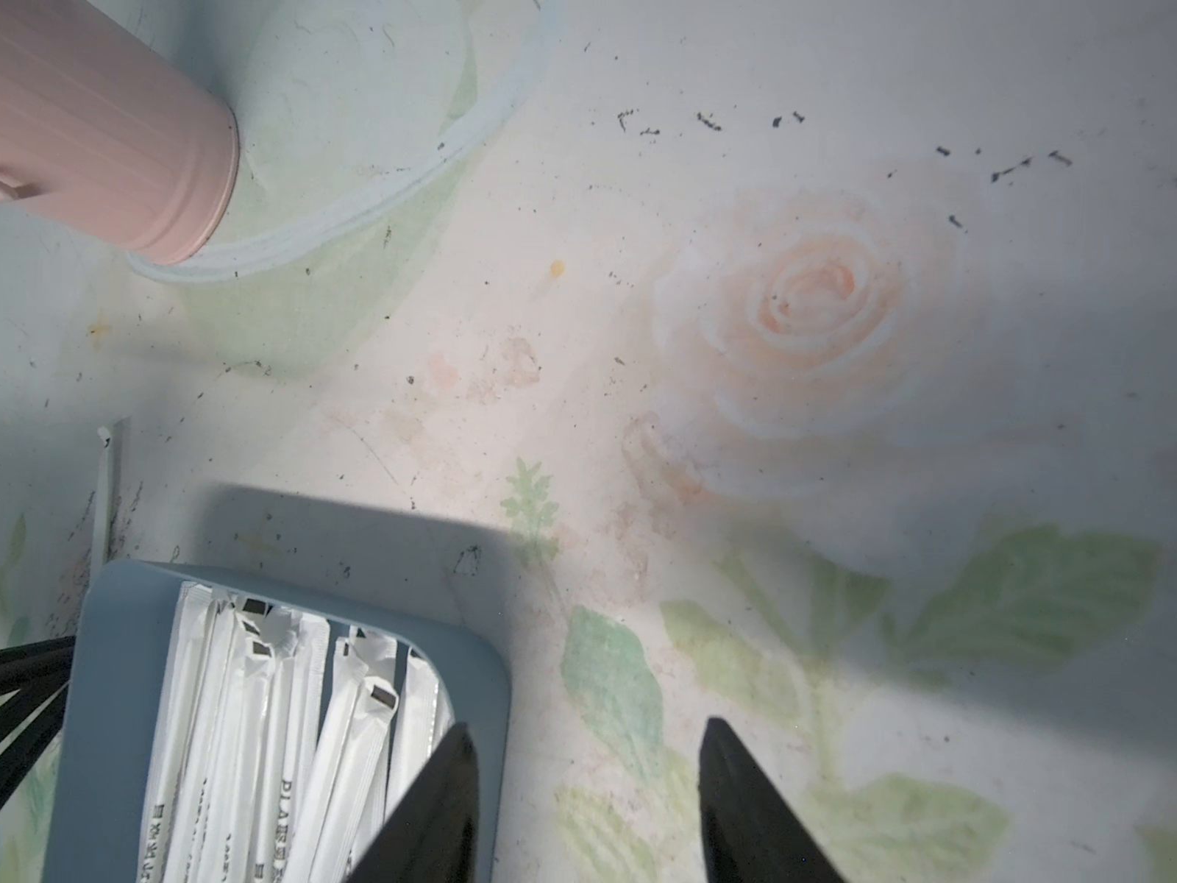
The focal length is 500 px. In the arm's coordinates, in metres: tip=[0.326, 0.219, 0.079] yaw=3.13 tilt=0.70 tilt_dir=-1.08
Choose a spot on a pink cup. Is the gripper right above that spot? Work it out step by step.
Pink cup: pixel (16, 96)
Going straight down, the gripper lands at: (659, 656)
Gap right in the image ≈ -0.229 m
Gap up in the image ≈ 0.190 m
Image right, in the arm's axes = (cos(yaw), sin(yaw)) = (cos(3.13), sin(3.13)) = (-1.000, 0.012)
Image up, in the arm's axes = (-sin(yaw), cos(yaw)) = (-0.012, -1.000)
Move = gap right × image right + gap up × image up = -0.229 × (-1.000, 0.012) + 0.190 × (-0.012, -1.000) = (0.227, -0.193) m
Target = tip + move = (0.326, 0.219) + (0.227, -0.193) = (0.553, 0.026) m
Distance to move = √(0.227² + (-0.193)²) = 0.298 m
Lined up (within 0.02 m)? 0.298 ≥ 0.02, so no
